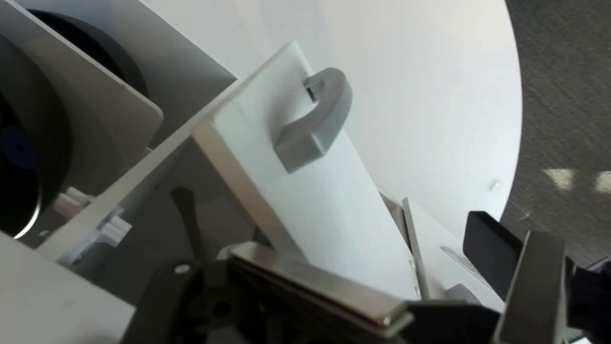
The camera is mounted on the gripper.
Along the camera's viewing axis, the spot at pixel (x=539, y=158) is 1.208 meters out.
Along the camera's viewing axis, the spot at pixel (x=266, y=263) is 0.100 meters out.
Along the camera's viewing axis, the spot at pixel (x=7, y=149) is 0.279 meters out.
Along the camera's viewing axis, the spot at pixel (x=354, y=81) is 0.432 meters out.
